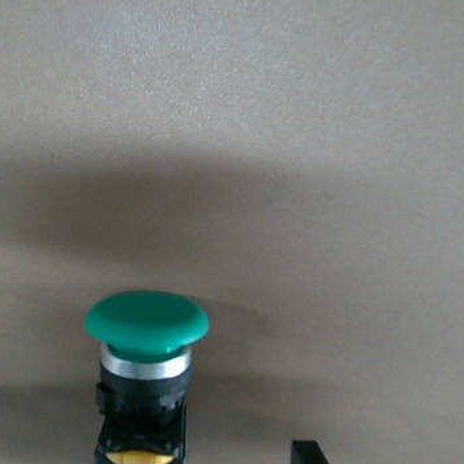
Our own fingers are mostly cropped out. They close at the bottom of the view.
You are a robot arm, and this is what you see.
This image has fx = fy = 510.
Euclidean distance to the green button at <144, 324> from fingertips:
0.042 meters
